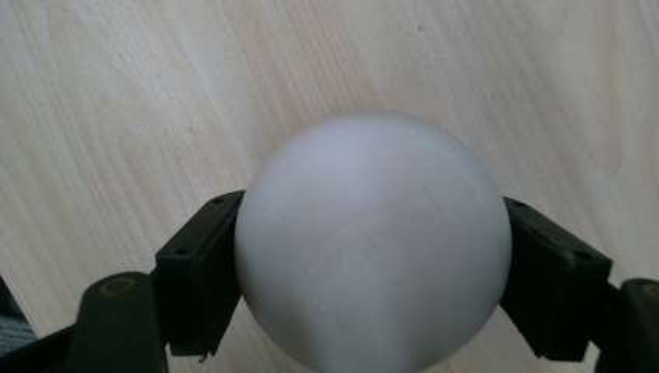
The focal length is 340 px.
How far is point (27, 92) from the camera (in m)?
0.13
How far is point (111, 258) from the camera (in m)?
0.13
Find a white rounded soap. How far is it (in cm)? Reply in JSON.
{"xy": [373, 227], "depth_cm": 6.8}
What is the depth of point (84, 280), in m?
0.14
